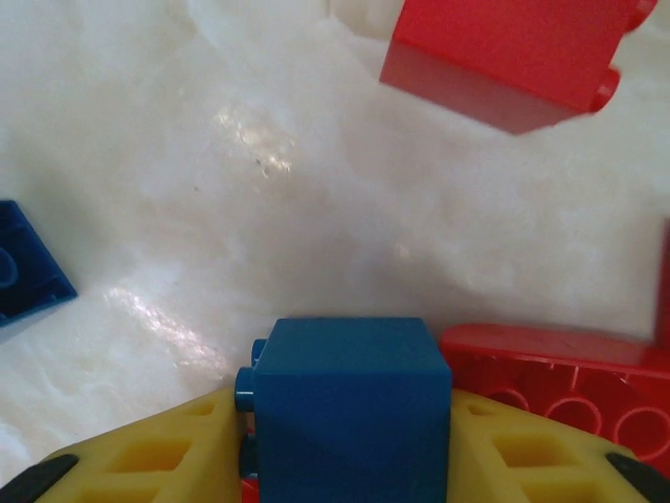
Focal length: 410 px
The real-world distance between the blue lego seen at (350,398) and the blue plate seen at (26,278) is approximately 9 cm.
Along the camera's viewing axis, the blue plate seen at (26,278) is 11 cm out.
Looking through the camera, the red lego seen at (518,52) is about 7 cm away.
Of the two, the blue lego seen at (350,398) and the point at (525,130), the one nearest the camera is the blue lego seen at (350,398).
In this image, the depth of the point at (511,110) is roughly 9 cm.
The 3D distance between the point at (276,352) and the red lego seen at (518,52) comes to 7 cm.
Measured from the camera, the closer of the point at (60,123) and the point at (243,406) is the point at (243,406).
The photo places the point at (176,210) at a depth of 11 cm.
